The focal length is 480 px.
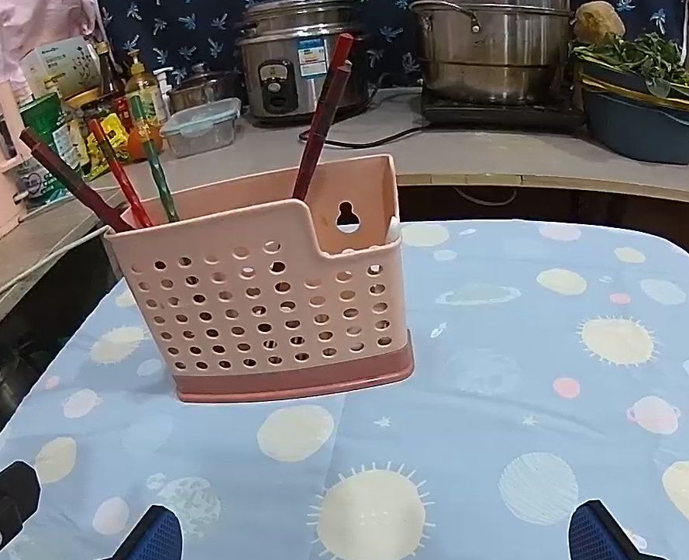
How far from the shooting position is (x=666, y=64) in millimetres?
542

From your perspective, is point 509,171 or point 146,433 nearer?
point 146,433

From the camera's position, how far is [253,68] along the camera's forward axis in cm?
86.6

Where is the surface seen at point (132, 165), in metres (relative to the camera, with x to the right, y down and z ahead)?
(-0.435, -0.252, 0.909)

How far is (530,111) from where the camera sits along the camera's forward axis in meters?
0.731

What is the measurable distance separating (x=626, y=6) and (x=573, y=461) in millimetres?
1053

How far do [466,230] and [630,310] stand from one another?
0.682ft

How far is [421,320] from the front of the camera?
1.291ft

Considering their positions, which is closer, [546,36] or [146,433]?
[146,433]

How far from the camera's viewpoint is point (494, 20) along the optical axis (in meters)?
0.663

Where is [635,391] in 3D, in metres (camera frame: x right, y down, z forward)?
(0.207, 0.071, 0.290)

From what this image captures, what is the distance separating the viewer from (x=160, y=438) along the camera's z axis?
32.4 cm

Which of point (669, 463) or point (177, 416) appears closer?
point (669, 463)

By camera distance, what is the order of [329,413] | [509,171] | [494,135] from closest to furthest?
[329,413] < [509,171] < [494,135]

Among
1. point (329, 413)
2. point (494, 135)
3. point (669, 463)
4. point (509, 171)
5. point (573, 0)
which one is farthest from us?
point (573, 0)

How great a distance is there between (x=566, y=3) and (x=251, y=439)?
32.35 inches

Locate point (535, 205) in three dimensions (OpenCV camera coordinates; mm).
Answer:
(281, -119, 675)

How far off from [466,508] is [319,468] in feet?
0.309

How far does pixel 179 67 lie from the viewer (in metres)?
1.183

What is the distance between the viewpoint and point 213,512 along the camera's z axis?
0.865ft

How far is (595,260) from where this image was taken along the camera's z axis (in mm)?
448

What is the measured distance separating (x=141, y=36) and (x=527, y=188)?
109.1 cm

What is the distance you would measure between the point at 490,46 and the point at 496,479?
68.2 centimetres
